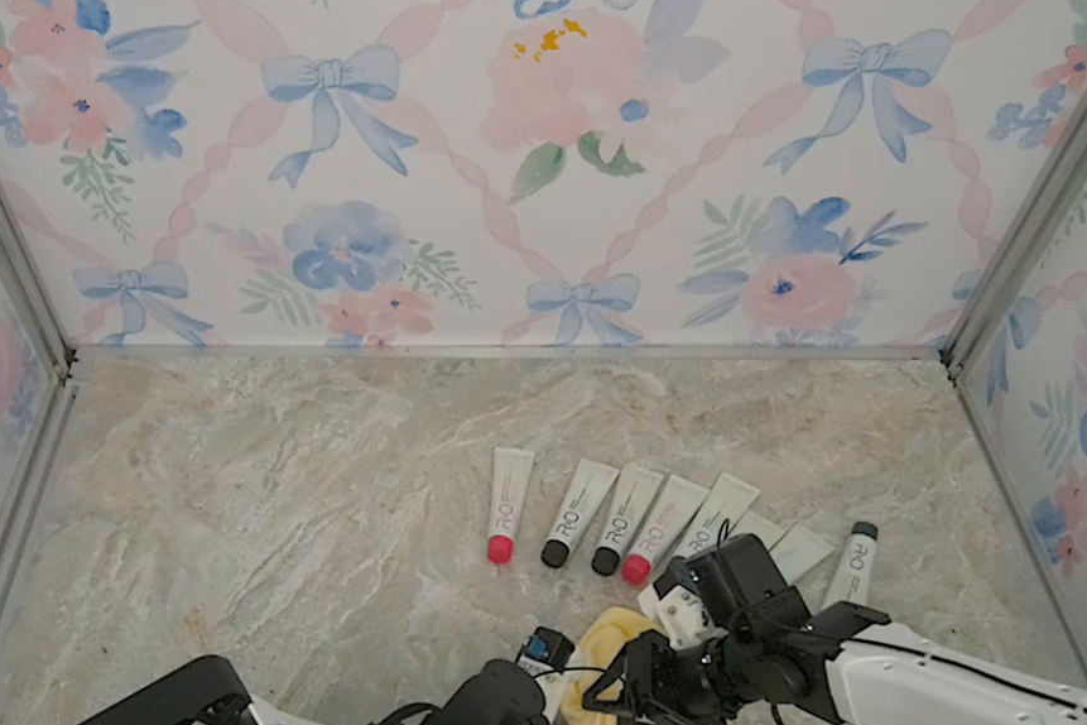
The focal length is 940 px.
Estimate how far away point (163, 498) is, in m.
1.09
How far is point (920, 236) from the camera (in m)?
1.13
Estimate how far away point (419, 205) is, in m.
1.10
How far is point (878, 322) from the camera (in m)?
1.24
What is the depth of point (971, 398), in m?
1.25
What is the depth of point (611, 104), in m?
1.01
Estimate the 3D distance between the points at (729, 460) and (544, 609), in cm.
30.9
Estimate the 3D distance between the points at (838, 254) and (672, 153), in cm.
26.9
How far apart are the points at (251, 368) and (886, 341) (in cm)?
84.4
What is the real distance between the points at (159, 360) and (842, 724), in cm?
92.3
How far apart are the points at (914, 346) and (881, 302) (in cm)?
10.1
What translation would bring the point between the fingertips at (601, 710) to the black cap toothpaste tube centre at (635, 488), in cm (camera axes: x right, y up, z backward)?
7.3, 19.6, -21.7
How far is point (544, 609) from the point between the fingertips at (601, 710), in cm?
15.5
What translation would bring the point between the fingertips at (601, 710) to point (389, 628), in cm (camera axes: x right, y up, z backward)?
-20.3, 5.3, -11.9
